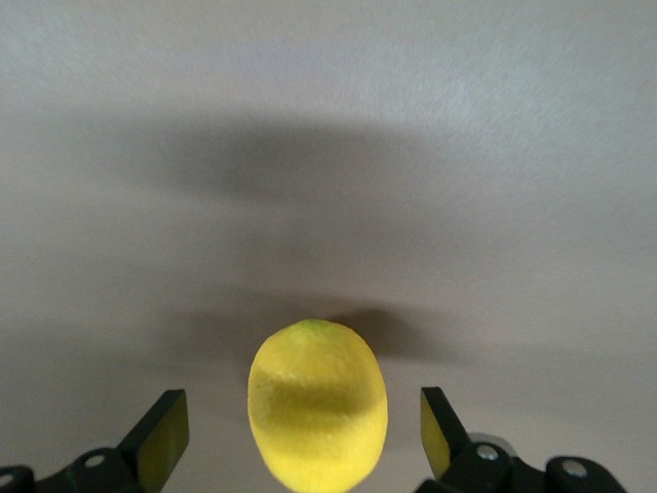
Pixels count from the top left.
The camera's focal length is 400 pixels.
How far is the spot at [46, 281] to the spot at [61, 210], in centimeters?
roughly 4.0 cm
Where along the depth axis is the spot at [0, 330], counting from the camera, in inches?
roughly 8.2 in
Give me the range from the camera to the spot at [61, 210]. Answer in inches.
roughly 7.4 in
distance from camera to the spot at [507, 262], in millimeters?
roughly 174 mm
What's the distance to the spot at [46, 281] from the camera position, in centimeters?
roughly 19.9 cm
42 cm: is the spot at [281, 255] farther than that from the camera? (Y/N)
N
